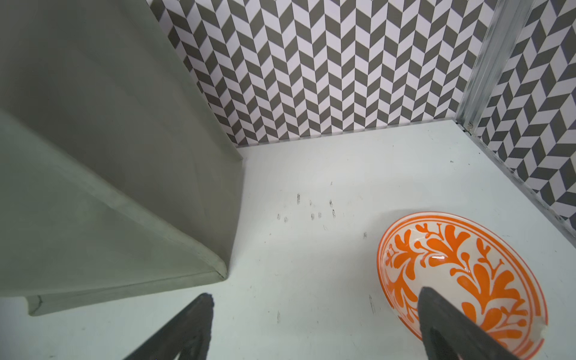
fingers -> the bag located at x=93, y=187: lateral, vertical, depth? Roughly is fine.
145 mm to the left, then 27 mm up, then 58 mm forward
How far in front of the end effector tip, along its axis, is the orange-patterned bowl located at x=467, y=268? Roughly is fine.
About 87 mm
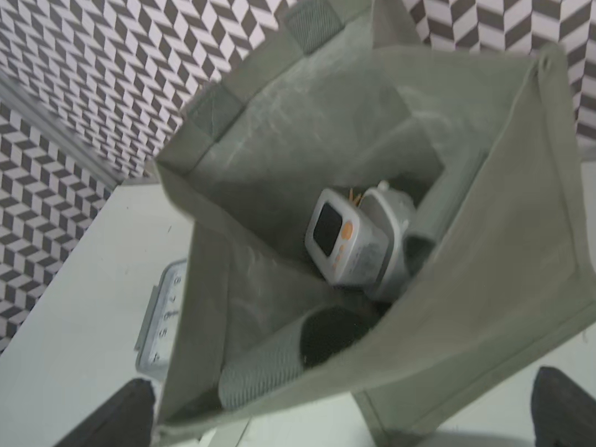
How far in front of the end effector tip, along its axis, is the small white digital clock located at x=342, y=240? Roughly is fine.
About 219 mm
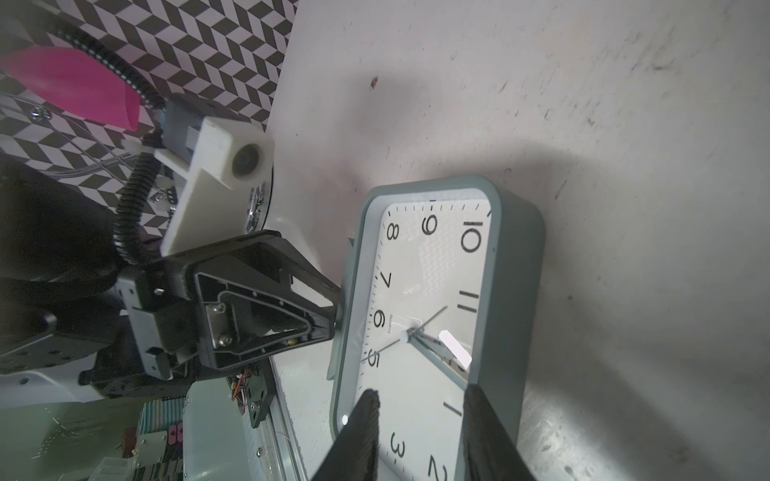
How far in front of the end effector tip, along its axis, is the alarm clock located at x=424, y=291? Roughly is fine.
About 56 mm
